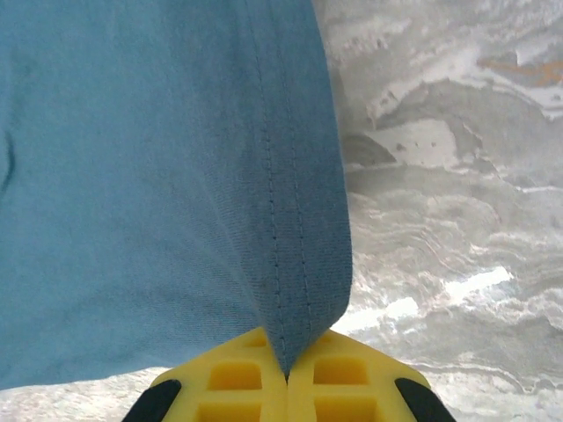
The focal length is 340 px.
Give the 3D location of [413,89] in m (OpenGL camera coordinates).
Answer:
(0.053, 0.049, -0.137)

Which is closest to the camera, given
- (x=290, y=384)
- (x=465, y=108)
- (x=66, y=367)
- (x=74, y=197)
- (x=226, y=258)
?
(x=290, y=384)

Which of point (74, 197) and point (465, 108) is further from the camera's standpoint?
point (74, 197)

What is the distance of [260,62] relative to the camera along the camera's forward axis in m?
0.14

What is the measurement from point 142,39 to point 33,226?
12.4 cm

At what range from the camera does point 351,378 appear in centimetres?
7.2

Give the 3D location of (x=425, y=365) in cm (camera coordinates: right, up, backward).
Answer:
(6.6, -7.1, -15.8)

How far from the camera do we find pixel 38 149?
18.4cm

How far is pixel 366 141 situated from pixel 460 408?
0.427ft

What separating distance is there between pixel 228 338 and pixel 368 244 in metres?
0.08

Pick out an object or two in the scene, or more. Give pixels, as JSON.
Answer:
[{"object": "stitched hem", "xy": [290, 220]}]

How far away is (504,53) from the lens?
128 mm

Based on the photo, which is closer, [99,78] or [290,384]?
[290,384]

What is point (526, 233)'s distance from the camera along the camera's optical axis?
5.41 inches

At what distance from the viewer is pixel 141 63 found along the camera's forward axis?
6.24 inches

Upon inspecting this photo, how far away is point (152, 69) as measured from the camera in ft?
0.52

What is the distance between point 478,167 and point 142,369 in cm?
20.2

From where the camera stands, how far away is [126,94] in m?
0.17
